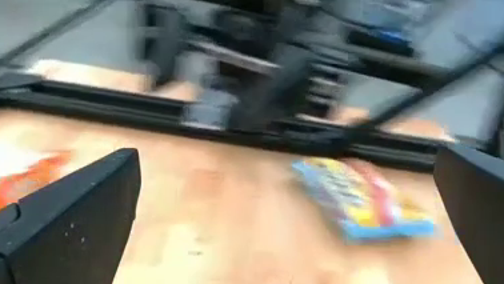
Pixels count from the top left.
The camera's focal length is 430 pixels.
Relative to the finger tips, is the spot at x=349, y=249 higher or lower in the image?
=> lower
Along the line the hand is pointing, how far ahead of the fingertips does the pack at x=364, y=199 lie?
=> 313 mm
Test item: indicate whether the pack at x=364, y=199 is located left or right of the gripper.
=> right
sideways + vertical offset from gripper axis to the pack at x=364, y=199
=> 122 mm right, then 230 mm down
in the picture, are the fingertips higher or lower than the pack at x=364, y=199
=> higher
